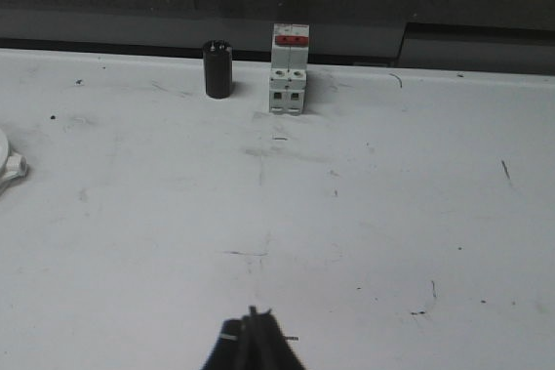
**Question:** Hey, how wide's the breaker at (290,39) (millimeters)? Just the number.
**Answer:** 34

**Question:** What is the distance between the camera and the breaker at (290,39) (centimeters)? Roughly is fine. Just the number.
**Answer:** 47

